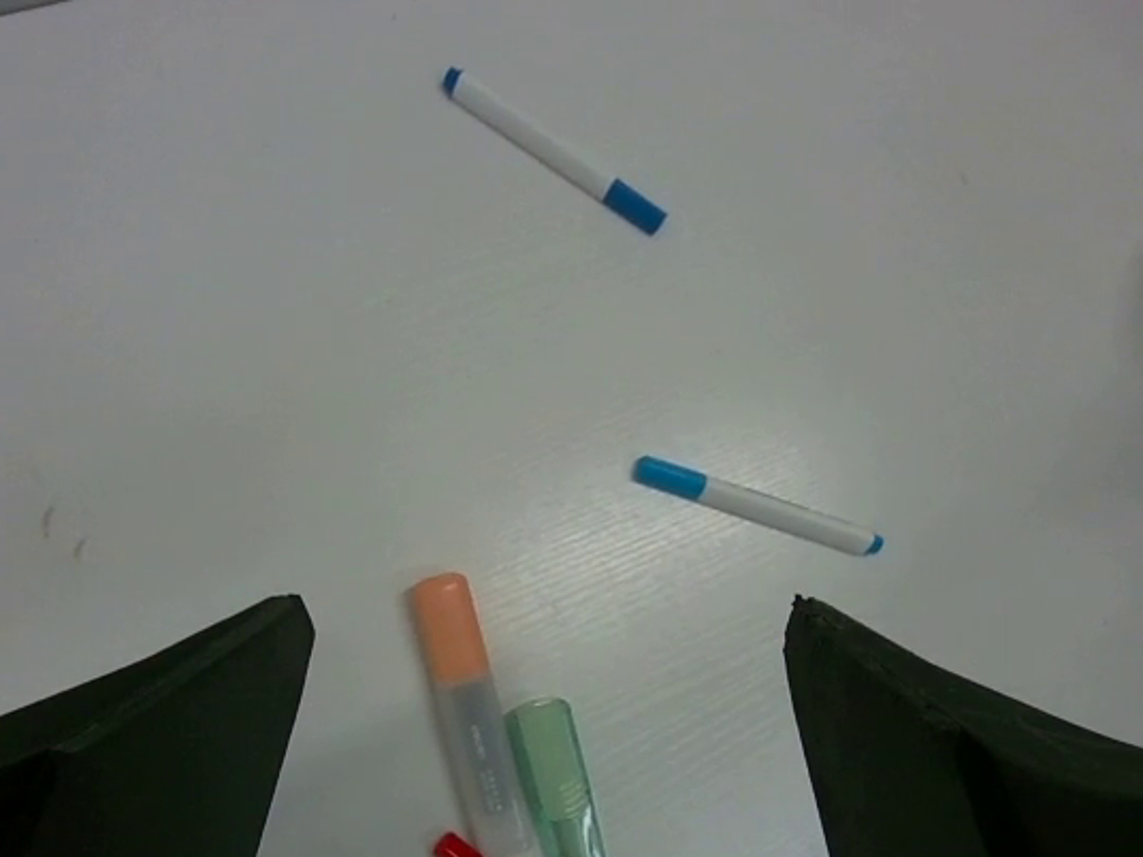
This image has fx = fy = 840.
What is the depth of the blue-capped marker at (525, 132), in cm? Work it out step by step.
Actual size ≈ 12.3 cm
Edges: (444, 76), (660, 225)
Size in pixels = √((660 − 444)² + (225 − 76)²) = 262 px
Distance from the camera = focal length × actual size / size in pixels = 840 × 12.3 / 262 = 39.4 cm
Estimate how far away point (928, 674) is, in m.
0.102
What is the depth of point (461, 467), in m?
0.369
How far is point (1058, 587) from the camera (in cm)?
42.0
